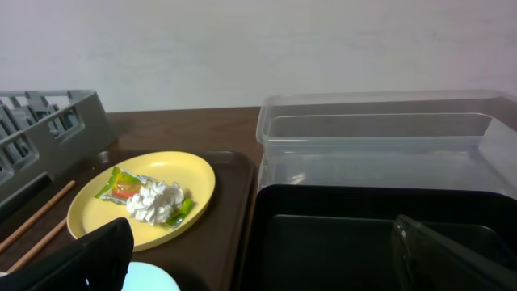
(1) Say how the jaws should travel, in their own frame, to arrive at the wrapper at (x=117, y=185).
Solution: left 19.2 cm, down 13.0 cm, forward 23.0 cm
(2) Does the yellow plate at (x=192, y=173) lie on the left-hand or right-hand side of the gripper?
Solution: left
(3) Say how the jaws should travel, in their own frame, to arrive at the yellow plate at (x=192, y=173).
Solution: left 9.7 cm, down 13.3 cm, forward 26.9 cm
